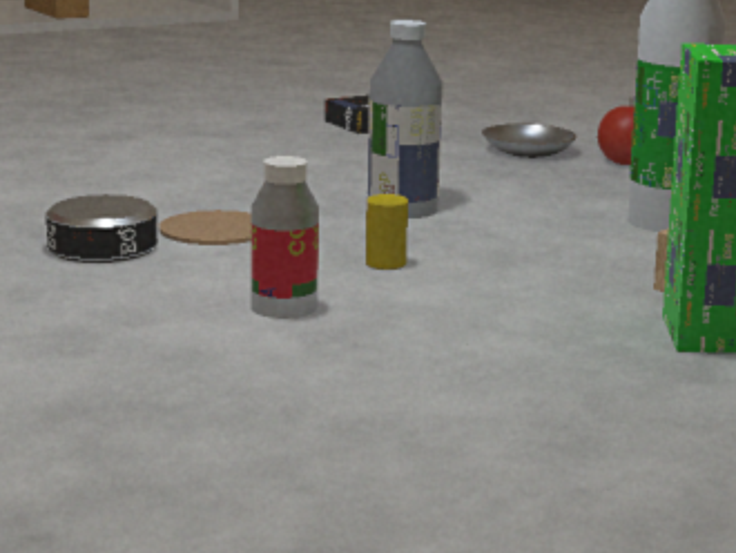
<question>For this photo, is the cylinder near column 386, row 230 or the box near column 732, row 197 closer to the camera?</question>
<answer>the box</answer>
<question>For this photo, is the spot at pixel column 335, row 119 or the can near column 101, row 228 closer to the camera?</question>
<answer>the can near column 101, row 228</answer>
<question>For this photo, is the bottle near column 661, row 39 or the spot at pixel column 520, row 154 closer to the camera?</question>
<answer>the bottle near column 661, row 39</answer>
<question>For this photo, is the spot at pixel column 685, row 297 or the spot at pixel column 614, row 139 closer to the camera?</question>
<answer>the spot at pixel column 685, row 297</answer>
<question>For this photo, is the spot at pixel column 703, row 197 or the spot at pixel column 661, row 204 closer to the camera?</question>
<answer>the spot at pixel column 703, row 197</answer>
